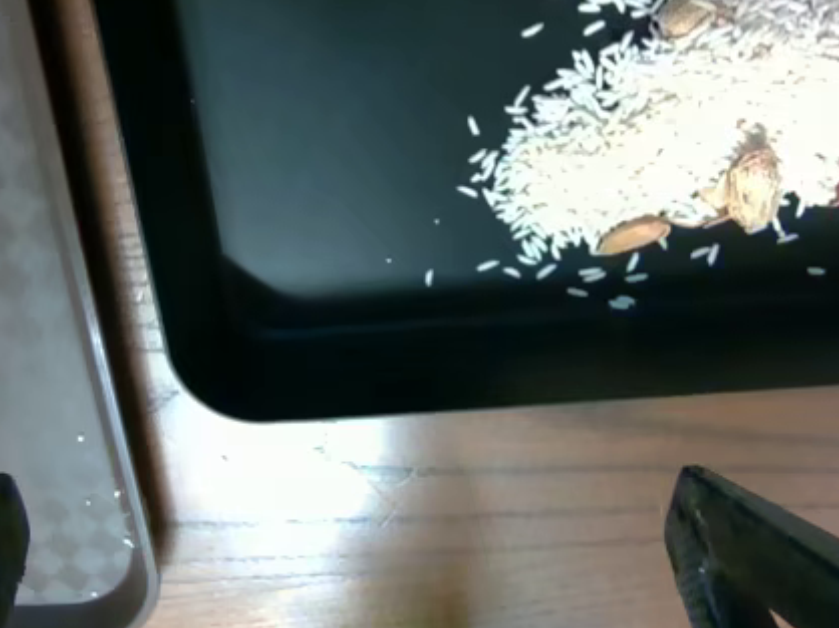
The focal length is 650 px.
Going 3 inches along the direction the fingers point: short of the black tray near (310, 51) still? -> yes
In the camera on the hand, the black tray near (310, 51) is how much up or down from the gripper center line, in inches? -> 2.2 inches up
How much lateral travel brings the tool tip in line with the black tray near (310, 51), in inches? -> 0.3 inches left
